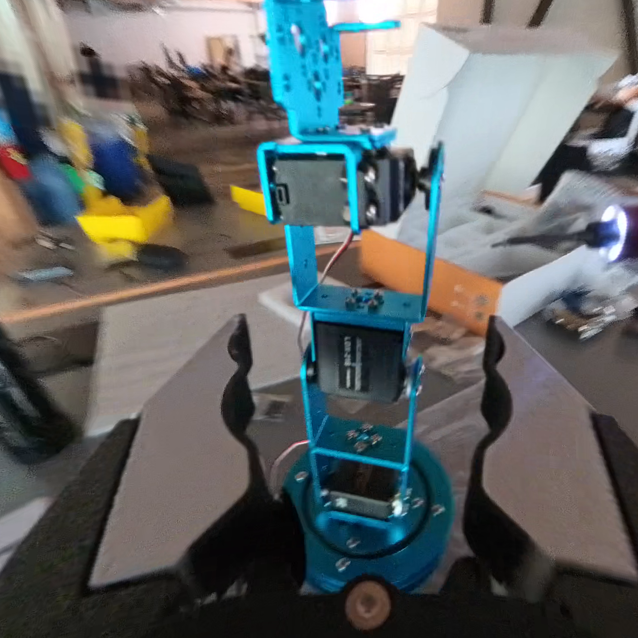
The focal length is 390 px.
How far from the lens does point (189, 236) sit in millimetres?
1673

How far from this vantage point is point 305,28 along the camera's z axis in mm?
122

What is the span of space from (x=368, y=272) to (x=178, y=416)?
0.632 metres

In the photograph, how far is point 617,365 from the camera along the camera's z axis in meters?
0.448

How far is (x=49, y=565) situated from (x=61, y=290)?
4.817 ft

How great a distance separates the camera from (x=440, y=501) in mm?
251

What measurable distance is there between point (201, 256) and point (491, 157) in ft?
3.494

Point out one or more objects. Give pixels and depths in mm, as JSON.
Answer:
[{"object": "blue metal robot arm kit", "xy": [352, 269], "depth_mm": 732}]

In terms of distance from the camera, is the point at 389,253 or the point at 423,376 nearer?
the point at 423,376

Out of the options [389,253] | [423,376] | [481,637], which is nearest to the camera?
[481,637]

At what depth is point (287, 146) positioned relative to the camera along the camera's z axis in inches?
4.95

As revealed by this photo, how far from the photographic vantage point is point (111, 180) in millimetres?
4945

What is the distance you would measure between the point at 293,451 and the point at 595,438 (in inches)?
13.70

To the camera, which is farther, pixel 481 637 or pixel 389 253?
pixel 389 253

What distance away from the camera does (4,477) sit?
406 mm

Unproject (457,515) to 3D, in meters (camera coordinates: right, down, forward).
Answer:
(0.122, 0.171, 0.314)

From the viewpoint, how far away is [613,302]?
0.559m

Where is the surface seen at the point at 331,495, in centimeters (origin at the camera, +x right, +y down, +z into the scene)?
(1.0, 11.5, 24.5)
